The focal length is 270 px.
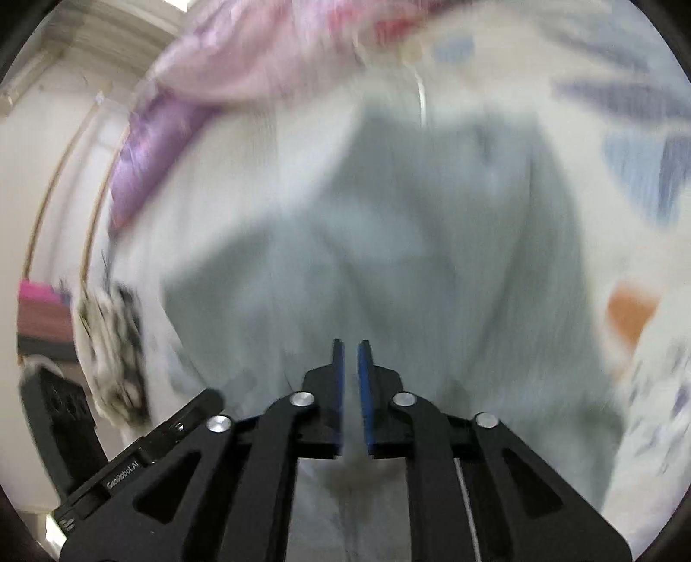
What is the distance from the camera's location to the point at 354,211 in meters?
0.225

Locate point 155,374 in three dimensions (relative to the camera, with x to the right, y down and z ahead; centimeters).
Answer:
(-39.0, 18.7, 41.5)

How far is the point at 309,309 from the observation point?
9.06 inches

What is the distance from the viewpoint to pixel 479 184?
0.565 feet

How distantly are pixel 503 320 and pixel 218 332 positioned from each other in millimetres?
301

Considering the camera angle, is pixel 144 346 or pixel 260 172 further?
pixel 144 346

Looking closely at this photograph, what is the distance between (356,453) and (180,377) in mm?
323

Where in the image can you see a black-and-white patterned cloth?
(116, 346)

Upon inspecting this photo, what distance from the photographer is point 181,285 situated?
382mm

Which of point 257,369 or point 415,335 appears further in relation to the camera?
point 257,369

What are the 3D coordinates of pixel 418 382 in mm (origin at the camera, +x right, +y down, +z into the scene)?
(48, 69, 170)

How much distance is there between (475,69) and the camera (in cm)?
18.4

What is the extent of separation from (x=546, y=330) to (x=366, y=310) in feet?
0.431

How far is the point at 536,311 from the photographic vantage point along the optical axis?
0.138 m

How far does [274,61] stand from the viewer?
30.2 centimetres

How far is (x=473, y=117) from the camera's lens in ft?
0.592

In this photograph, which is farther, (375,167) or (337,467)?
(375,167)

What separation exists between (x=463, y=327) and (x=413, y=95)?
223 millimetres
